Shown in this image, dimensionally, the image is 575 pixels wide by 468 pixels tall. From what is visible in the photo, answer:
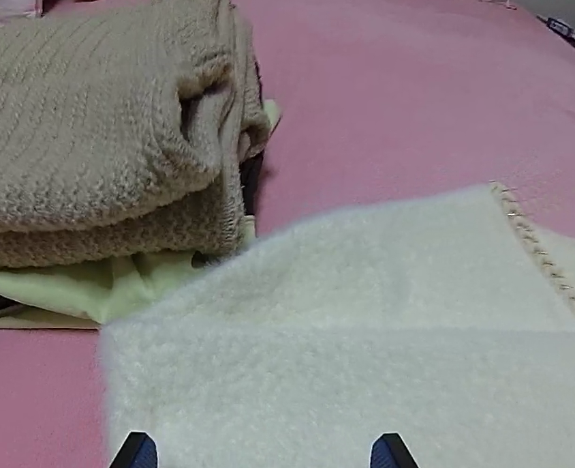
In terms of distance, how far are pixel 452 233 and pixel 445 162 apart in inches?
4.32

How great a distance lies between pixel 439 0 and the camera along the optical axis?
950mm

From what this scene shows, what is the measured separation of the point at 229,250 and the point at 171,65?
11.4cm

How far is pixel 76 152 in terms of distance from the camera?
0.17m

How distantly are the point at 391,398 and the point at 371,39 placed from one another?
1.809ft

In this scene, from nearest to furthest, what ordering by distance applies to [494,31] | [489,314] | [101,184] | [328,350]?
[101,184] → [328,350] → [489,314] → [494,31]

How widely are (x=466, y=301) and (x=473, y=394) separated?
0.06 m

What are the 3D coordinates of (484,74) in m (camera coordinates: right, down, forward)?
(0.280, -0.244, 0.528)

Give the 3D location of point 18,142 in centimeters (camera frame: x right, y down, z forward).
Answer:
(-13.3, -5.5, 18.0)

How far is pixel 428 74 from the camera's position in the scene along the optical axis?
19.16 inches

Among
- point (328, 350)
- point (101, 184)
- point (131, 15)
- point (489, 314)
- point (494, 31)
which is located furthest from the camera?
point (494, 31)

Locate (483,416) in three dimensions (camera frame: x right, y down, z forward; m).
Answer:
(0.092, 0.078, 0.165)

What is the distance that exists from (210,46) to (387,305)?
18.4 centimetres

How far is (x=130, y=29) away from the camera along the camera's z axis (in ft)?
0.89

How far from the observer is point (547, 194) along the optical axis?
318 mm

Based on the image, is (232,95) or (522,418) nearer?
(522,418)

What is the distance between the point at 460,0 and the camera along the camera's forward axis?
100.6 centimetres

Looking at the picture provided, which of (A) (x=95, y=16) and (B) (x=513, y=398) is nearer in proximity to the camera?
(B) (x=513, y=398)

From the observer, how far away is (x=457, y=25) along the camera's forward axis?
29.41 inches

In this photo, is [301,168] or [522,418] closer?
[522,418]

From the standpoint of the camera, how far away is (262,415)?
0.515ft

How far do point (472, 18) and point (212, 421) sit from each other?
3.355 ft

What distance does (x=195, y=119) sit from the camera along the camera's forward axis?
0.20 metres
